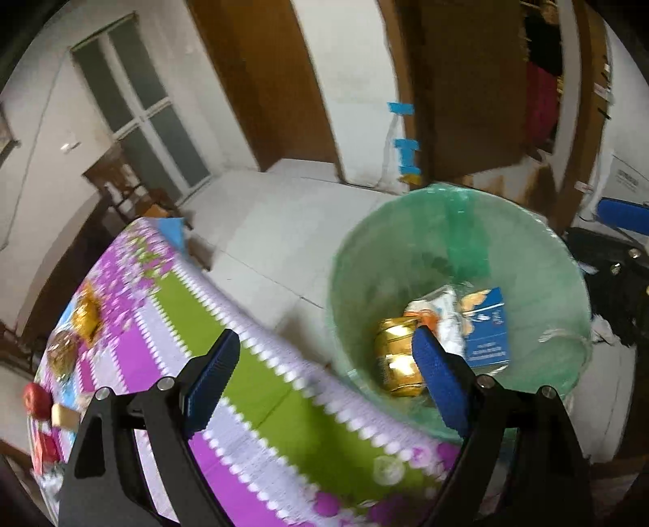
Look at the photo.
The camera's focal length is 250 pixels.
greater camera distance (pixel (451,97), pixel (174,198)) = pixel (174,198)
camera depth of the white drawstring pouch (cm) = no white drawstring pouch visible
gold wrapper position in the image = (396,357)
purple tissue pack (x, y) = no purple tissue pack in this image
blue carton position in the image = (487,328)
